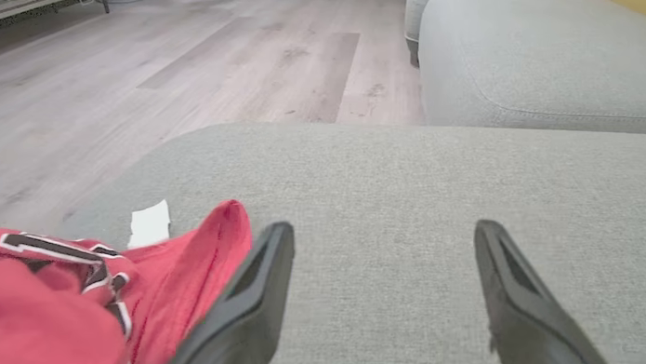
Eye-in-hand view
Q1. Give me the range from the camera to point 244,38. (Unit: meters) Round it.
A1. 2.31 m

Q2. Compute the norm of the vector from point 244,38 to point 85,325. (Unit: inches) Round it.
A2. 89 in

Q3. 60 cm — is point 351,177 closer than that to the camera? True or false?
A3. True

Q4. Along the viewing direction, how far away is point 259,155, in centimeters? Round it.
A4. 42 cm

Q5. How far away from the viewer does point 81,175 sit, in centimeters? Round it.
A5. 118 cm

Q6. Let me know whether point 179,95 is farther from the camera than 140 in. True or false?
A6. False

